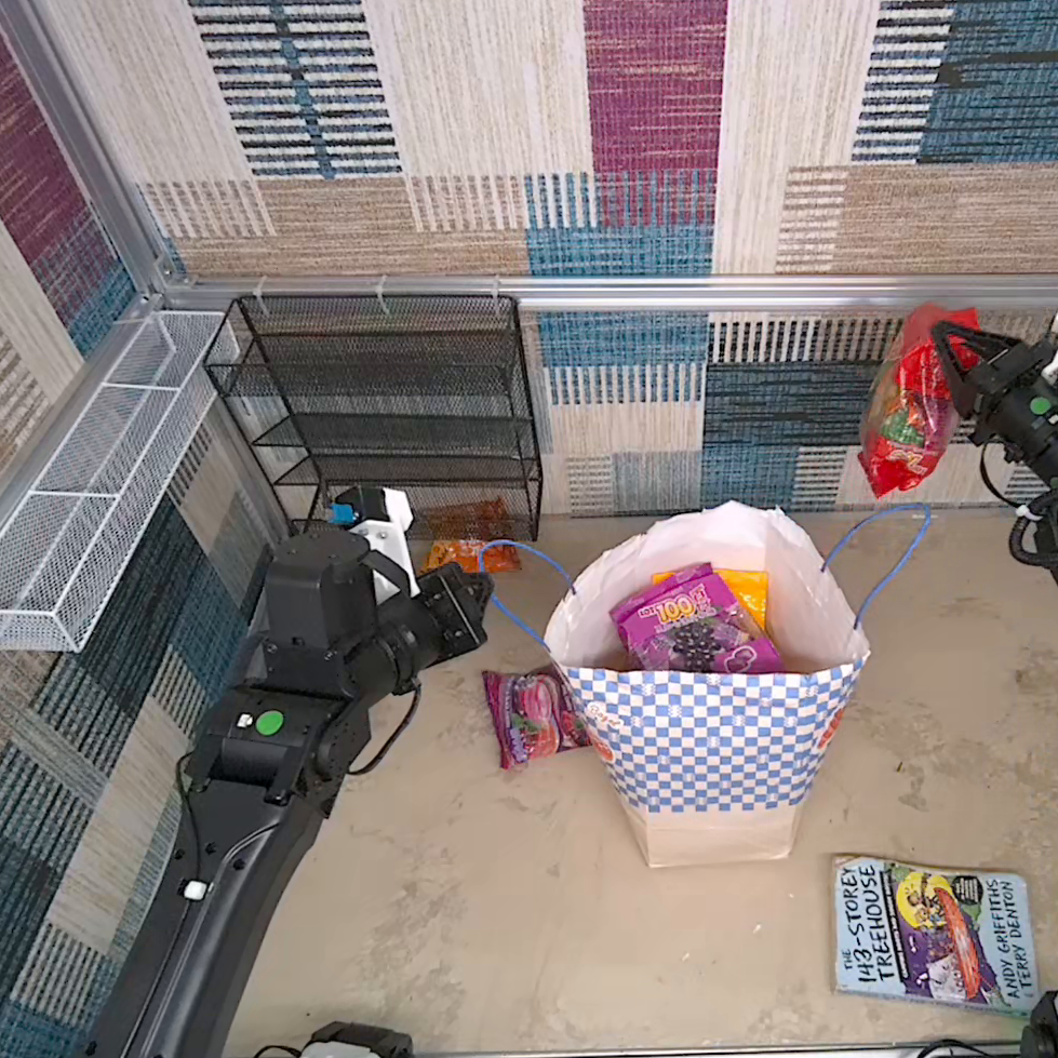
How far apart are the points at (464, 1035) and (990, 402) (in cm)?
75.5
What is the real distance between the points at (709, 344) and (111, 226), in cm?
68.3
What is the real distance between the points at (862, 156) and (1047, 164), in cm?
20.3
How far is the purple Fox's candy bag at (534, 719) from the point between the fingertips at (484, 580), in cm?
31.0
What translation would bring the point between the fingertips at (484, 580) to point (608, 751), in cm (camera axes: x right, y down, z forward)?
10.5, 16.2, 7.3
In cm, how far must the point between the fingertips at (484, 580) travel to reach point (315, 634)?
22.7
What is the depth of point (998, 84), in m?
0.824
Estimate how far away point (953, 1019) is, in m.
0.801
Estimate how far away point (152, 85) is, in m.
0.801
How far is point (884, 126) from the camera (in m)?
0.855
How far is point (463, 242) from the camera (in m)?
0.936
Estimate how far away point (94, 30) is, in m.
0.766
